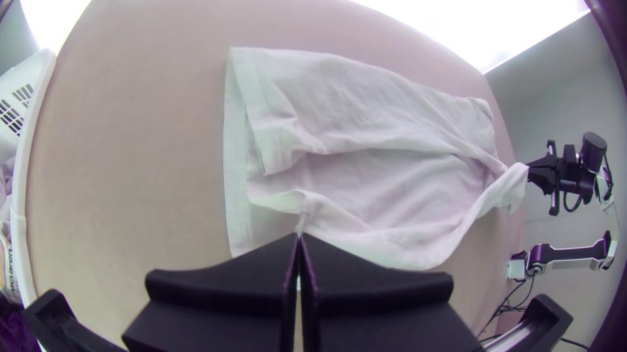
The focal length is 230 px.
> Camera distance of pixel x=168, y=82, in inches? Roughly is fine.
~7 inches.
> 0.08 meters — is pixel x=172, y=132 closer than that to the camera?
No.
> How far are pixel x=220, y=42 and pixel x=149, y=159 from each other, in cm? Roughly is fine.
~16 centimeters.
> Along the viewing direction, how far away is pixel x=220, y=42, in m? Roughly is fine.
~0.22 meters.
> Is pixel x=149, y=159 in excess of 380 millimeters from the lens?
No.
